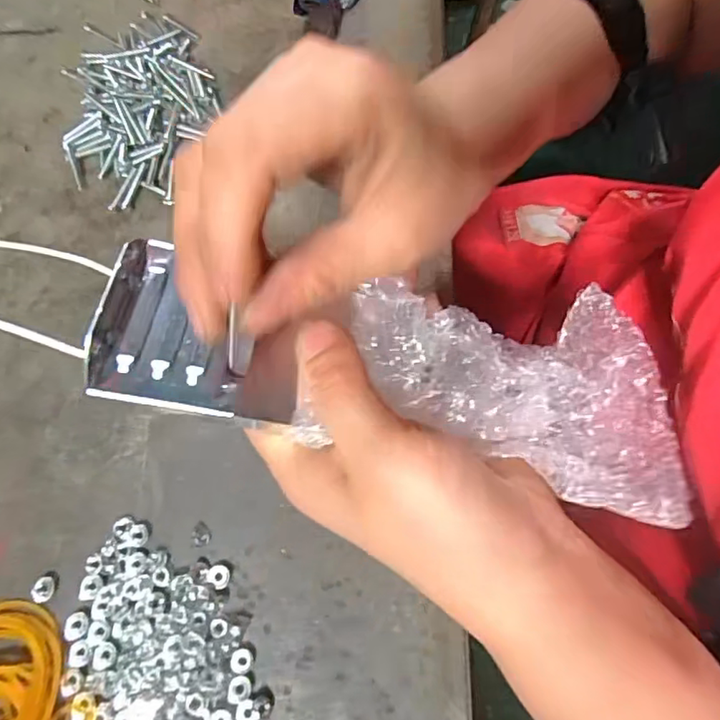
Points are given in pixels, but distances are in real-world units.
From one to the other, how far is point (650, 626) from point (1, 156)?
0.38 metres

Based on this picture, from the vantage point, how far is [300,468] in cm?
19.4

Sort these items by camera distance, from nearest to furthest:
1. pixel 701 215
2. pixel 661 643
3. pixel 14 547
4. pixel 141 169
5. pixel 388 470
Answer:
1. pixel 388 470
2. pixel 661 643
3. pixel 701 215
4. pixel 14 547
5. pixel 141 169

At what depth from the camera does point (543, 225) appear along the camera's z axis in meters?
0.46

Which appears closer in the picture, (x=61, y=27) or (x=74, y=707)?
(x=74, y=707)

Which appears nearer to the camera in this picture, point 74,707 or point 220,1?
point 74,707

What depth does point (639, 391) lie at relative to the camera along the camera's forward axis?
7.53 inches

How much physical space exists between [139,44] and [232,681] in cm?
33.8

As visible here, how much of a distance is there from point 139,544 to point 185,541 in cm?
2.0

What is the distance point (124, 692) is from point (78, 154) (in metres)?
0.26

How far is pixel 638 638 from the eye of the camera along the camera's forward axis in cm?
18.8

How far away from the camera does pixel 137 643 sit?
0.818ft

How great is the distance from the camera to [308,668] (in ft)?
0.82

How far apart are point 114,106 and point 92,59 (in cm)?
4.5

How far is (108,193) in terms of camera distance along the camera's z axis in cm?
29.8

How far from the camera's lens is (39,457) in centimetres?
27.3

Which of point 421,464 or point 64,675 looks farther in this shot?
point 64,675

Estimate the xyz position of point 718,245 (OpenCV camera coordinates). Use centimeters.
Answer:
(15.4, -5.1, 22.6)

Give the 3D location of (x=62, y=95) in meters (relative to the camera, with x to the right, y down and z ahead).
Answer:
(-0.175, -0.159, 0.313)

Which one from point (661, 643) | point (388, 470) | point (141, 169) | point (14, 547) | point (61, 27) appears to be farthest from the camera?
point (61, 27)

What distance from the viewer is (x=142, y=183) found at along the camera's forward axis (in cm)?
29.5

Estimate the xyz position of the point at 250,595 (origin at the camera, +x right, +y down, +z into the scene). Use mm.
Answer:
(-45, 96, 256)

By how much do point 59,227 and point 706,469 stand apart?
34.1 cm
